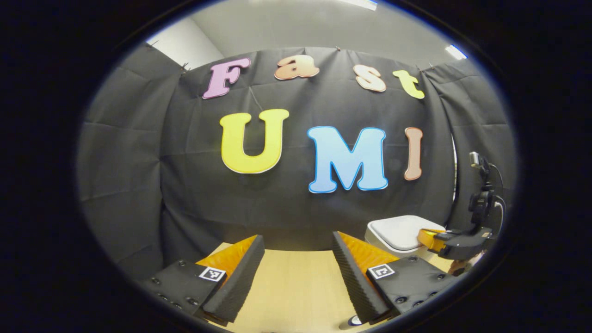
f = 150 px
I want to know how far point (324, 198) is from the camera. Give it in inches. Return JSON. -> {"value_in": 23.9}
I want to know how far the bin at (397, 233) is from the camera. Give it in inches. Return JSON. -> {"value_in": 12.0}
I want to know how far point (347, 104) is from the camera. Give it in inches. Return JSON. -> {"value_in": 23.1}
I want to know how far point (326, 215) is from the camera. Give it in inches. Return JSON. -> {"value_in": 23.7}
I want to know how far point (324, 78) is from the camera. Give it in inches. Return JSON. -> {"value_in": 23.3}
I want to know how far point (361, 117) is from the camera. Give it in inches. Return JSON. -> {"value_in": 22.9}
